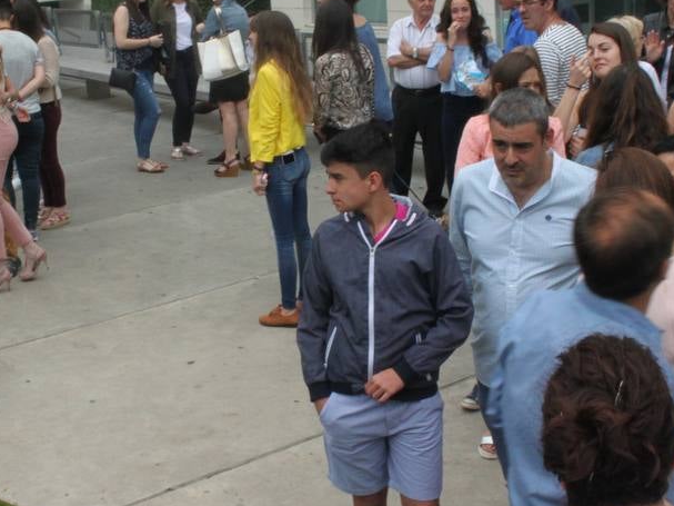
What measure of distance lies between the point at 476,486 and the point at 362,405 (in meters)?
1.56

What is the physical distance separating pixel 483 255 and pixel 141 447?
2454 millimetres

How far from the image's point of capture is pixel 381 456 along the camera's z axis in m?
4.13

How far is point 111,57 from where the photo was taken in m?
16.3

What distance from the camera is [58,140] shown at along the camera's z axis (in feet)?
43.9

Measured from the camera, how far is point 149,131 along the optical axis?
1169cm

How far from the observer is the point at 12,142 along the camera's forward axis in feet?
27.3

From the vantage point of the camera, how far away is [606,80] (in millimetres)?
5021

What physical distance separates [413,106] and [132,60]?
3359 millimetres

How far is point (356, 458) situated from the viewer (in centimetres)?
410

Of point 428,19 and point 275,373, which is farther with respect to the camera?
point 428,19

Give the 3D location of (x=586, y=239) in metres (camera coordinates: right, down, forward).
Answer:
(0.59, -0.03, 3.03)

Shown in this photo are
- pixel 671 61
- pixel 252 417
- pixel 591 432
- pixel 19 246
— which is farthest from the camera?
pixel 19 246

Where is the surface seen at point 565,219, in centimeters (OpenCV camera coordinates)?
(73, -11, 411)

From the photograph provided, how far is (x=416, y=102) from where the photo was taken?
30.7ft

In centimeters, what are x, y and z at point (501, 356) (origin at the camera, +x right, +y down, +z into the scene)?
(42, 26, 327)

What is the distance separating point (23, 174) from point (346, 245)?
5774mm

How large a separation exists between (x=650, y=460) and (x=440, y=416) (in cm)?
196

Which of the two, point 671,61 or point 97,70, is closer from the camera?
point 671,61

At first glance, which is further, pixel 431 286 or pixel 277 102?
pixel 277 102

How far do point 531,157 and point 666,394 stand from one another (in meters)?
1.91

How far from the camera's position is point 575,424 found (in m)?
2.15

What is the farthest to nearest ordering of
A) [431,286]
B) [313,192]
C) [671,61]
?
[313,192]
[671,61]
[431,286]
